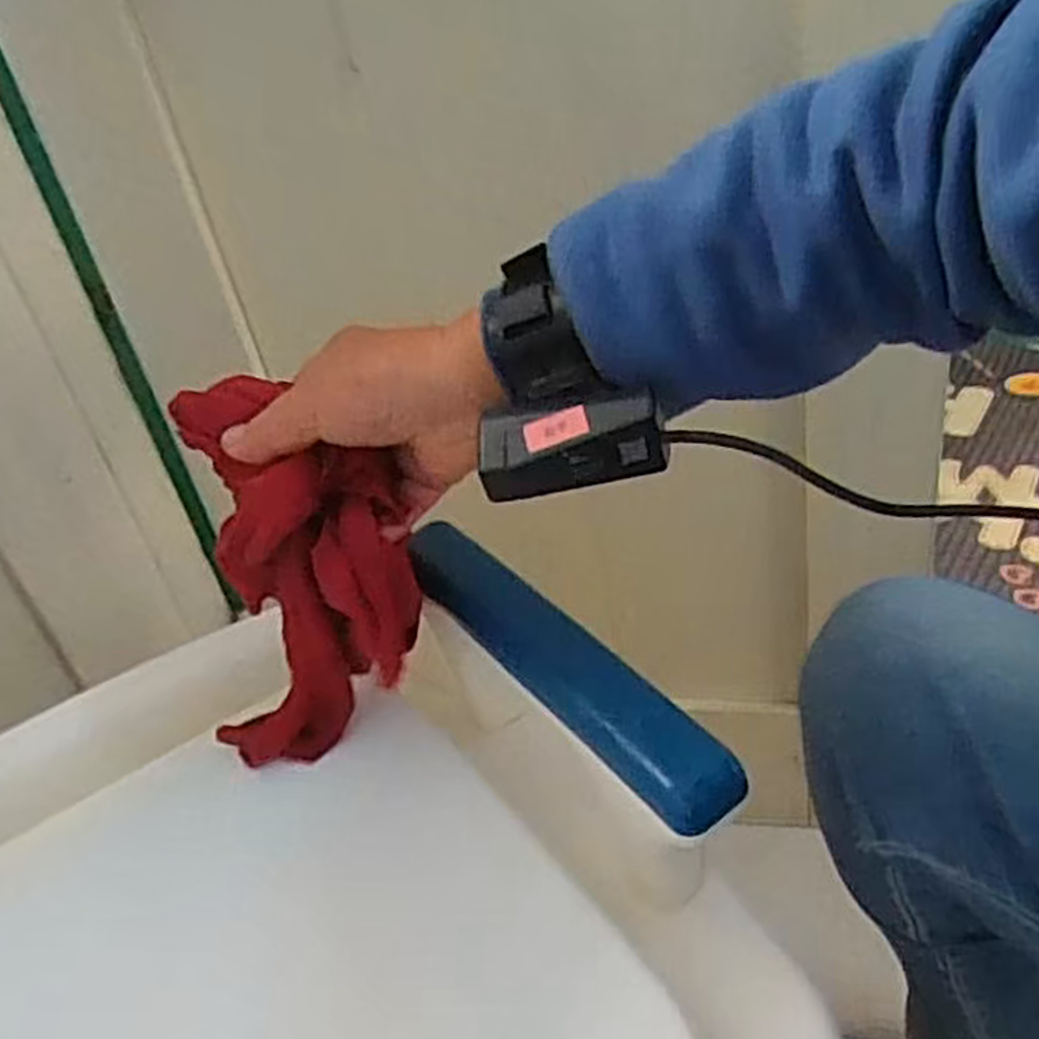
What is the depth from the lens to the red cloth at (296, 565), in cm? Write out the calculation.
Edge pixels: (257, 377), (317, 761)
Real size across the line of sight ≈ 18.7 cm
Apparent size = √((317 - 257)² + (761 - 377)²) = 389 px
Focal length ≈ 960 px
Depth = focal length · real size / apparent size = 960 · 18.7 / 389 = 46.1 cm
